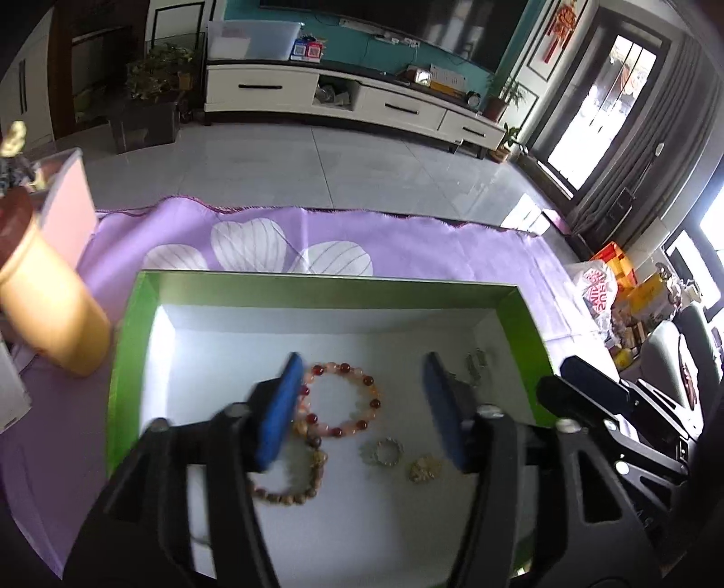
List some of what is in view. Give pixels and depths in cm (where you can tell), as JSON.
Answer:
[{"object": "green box", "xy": [135, 343], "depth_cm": 11.2}, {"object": "tan bottle", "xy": [49, 316]}, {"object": "pink box", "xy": [68, 212]}, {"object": "brown bead bracelet", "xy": [294, 474]}]

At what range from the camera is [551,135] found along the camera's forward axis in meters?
2.008

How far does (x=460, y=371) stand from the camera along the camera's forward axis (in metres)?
0.225

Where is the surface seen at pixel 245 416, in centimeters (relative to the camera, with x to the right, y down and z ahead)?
(-3.4, 3.8, 7.0)

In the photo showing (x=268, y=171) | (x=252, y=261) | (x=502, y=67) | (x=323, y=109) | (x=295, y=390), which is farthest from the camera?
(x=502, y=67)

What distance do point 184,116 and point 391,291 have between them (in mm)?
1666

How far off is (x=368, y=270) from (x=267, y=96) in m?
1.421

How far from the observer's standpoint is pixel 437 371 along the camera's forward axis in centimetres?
10.3

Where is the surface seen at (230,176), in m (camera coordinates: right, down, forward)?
(-0.545, -0.458, 0.997)

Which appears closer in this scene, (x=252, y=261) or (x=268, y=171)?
(x=252, y=261)

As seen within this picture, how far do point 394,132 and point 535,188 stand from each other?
4.880 feet

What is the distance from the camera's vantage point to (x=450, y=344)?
9.34 inches

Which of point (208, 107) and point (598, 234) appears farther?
point (598, 234)

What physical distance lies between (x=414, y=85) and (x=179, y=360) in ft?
5.994

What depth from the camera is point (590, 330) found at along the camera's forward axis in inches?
13.17

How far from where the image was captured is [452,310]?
21.8 cm

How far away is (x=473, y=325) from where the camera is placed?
24.5cm

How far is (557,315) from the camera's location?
325 millimetres
